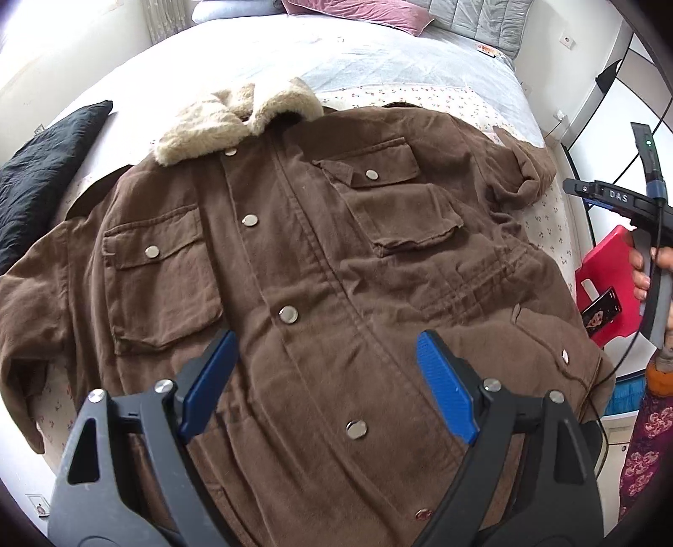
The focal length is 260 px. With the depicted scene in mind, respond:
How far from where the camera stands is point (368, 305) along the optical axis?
22.7cm

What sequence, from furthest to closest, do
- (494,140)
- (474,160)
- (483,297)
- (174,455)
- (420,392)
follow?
(494,140) → (474,160) → (483,297) → (420,392) → (174,455)

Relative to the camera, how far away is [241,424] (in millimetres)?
172

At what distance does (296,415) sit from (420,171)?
1.002 ft

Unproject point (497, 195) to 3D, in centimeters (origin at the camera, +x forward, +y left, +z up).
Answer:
(27.3, -22.2, 9.4)

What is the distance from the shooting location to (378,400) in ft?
0.57

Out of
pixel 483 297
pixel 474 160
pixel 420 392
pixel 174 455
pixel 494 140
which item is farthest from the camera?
pixel 494 140

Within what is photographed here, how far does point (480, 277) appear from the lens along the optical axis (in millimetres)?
238

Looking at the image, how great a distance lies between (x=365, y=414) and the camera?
169 millimetres

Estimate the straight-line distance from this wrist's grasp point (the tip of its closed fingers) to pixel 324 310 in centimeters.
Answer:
9.3

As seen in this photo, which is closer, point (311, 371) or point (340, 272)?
point (311, 371)

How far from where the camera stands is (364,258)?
0.25 metres

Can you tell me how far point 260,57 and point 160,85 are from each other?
11.50 inches

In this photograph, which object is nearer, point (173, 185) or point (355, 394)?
point (355, 394)

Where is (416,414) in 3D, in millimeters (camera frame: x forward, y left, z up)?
(164, -67, -110)

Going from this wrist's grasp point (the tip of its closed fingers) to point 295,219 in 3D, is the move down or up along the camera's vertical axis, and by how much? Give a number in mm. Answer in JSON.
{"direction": "up", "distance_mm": 83}

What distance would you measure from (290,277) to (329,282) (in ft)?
0.12

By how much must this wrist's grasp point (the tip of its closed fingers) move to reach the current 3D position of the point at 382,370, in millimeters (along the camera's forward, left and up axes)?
(61, -45, -47)

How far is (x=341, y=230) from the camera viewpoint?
251mm

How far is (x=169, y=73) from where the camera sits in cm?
50.2

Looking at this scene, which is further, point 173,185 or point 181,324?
point 173,185

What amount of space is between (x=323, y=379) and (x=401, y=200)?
0.20 m

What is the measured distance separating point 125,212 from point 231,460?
11.02 inches

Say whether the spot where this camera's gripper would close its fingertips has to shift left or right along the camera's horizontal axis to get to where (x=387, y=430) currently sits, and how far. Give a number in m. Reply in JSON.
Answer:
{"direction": "right", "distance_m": 0.045}

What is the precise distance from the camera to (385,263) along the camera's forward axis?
0.24m

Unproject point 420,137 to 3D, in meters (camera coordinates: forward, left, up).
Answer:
(0.306, -0.128, 0.178)

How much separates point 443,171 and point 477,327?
8.01 inches
